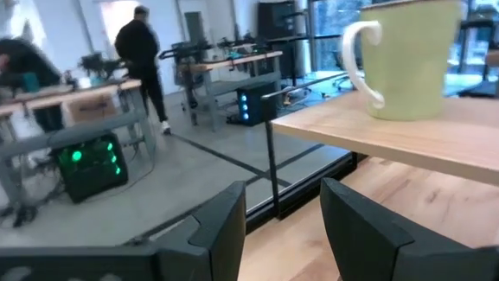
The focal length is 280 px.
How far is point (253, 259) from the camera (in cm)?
32.8
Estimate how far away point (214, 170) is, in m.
2.559
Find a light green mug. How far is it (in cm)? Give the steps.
Position in the image: (407, 27)
Opposite edges: (342, 56), (448, 56)
Size in the image = 448 − 342 = 106 px
Physical size ≈ 10.4 cm
Depth = focal length × physical size ÷ size in the image = 280 × 10.4 ÷ 106 = 27.5 cm
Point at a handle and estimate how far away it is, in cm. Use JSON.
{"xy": [371, 26], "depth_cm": 27.5}
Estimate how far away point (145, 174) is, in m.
2.673
